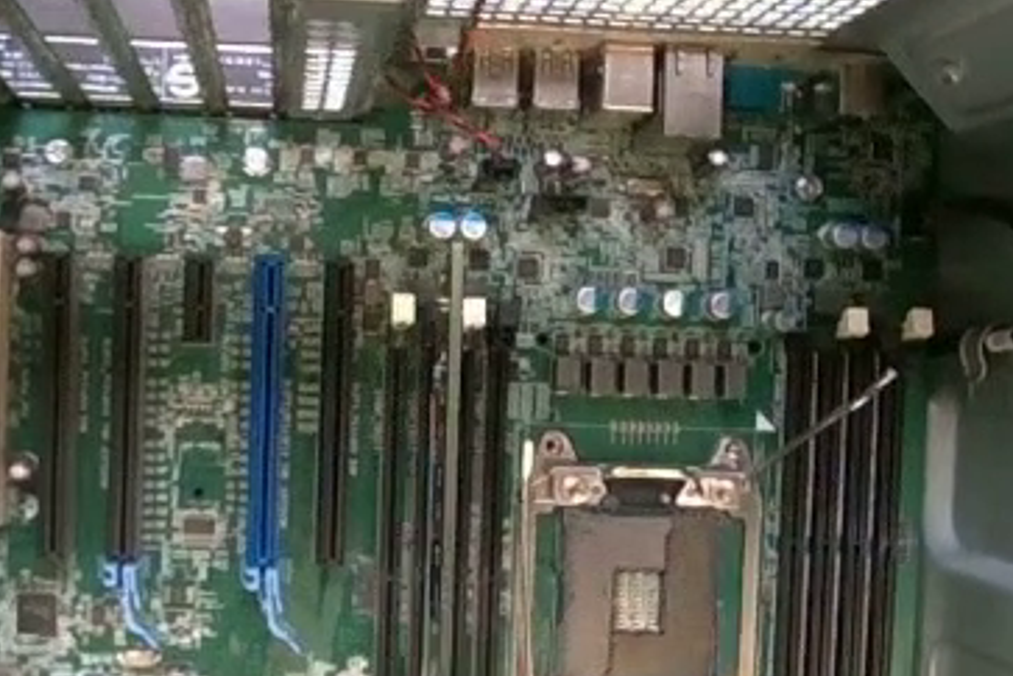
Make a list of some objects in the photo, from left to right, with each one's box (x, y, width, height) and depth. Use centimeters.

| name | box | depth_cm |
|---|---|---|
| black memory slot | [42, 254, 42, 307] | 31.9 |
| black memory slot | [106, 257, 39, 304] | 32.2 |
| black memory slot | [181, 257, 34, 87] | 32.0 |
| blue expansion slot | [243, 254, 58, 400] | 32.5 |
| black memory slot | [315, 260, 42, 307] | 32.3 |

